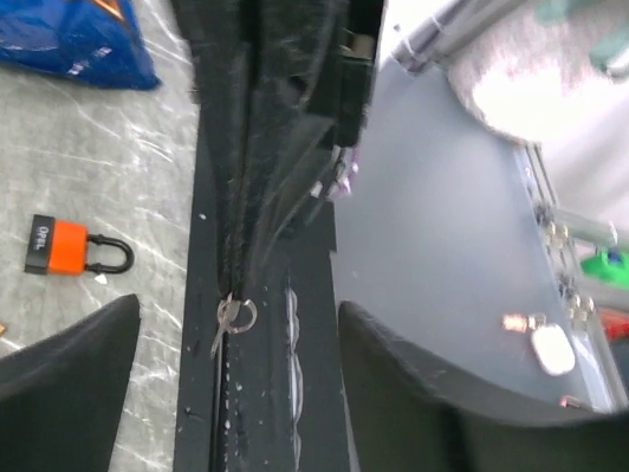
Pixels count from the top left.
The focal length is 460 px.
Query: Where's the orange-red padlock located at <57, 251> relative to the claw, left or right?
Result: left
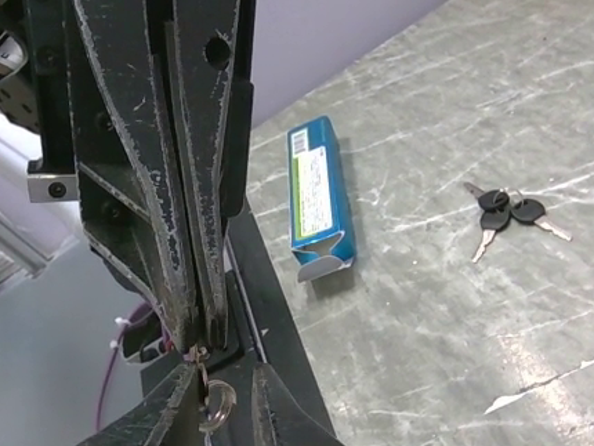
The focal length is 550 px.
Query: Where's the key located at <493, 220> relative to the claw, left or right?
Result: right
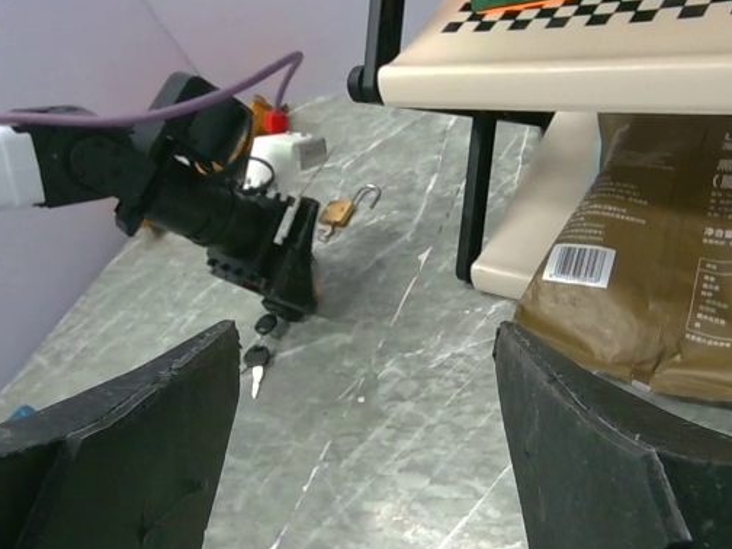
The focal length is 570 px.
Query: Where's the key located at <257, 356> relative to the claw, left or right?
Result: left
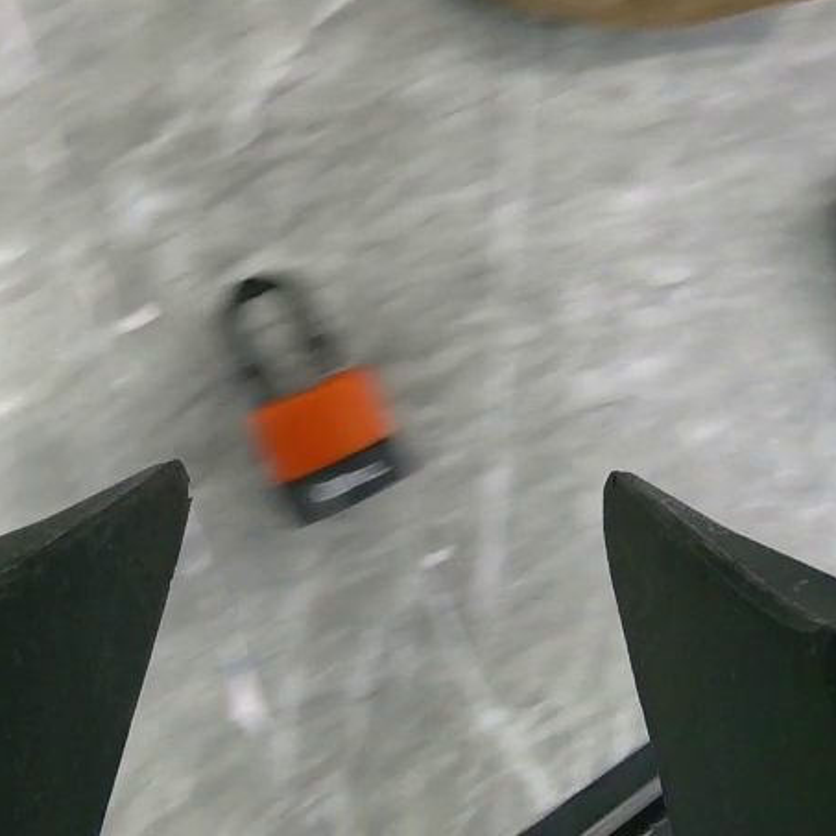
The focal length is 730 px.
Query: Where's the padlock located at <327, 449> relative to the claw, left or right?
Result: left
